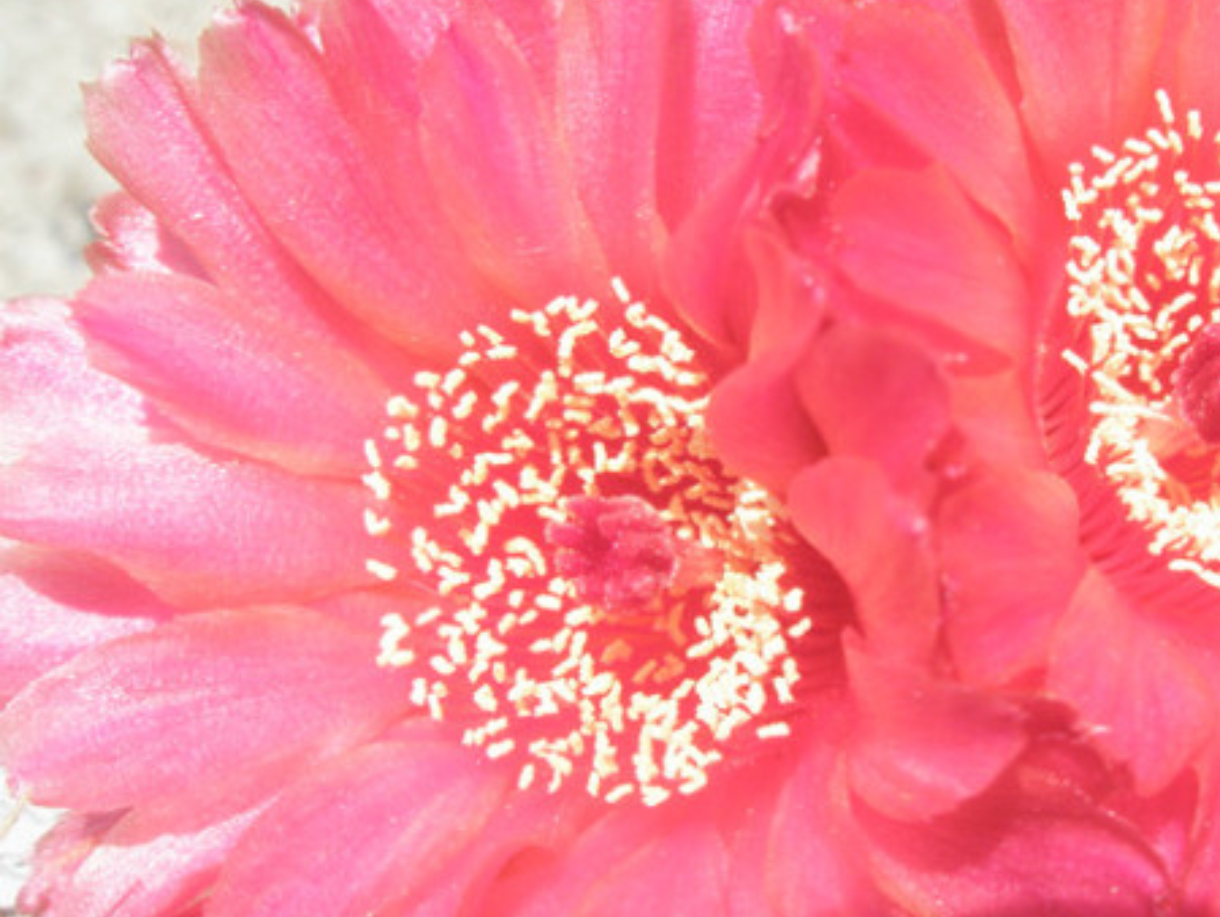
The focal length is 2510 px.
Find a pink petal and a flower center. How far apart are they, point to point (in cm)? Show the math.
Pink petal: at (616, 69), depth ≈ 16.6 cm
Flower center: at (581, 557), depth ≈ 18.6 cm
Offset in the image plane ≈ 3.3 cm
Depth offset = 18.6 - 16.6 = 2.0 cm
Straight-line distance = √(offset in the image plane² + depth offset²) = √(3.3² + 2.0²) = 3.9 cm
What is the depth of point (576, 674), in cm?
19.1
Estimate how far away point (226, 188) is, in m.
0.175
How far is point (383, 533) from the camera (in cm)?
18.5
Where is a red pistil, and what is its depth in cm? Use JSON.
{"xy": [614, 552], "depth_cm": 18.4}
